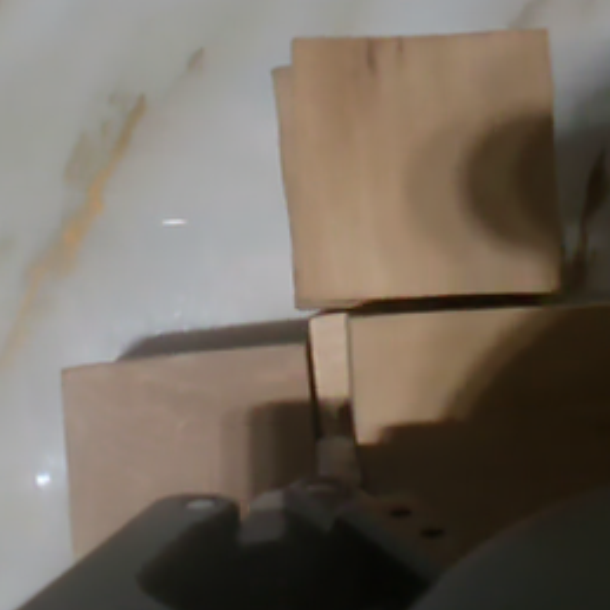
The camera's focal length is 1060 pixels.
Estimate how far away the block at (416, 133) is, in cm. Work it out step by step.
Actual span ≈ 4.8 cm
Opposite edges: (409, 38), (428, 294)
Span in pixels = √((428 - 409)² + (294 - 38)²) = 257 px
Depth = focal length · actual span / span in pixels = 1060 · 4.8 / 257 = 19.8 cm
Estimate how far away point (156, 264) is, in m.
0.307
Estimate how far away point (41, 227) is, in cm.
30.9
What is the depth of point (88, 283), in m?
0.307
